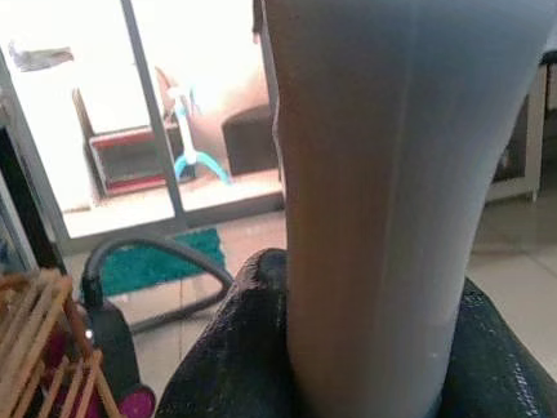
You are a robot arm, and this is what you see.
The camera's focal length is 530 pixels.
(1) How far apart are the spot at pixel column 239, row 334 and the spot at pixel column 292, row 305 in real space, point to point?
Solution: 0.3 inches.
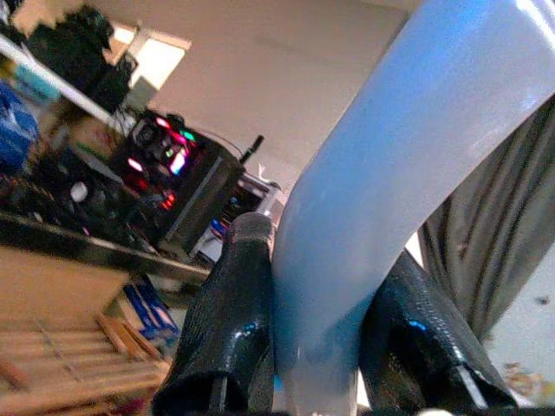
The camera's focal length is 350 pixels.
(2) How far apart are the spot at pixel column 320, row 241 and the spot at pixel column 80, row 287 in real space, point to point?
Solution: 40.3 inches.
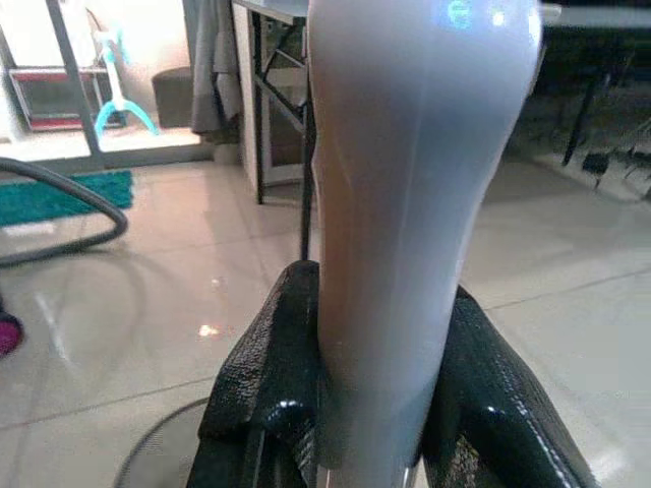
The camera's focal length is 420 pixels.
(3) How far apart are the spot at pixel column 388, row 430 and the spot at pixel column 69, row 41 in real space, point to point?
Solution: 64.8 inches.
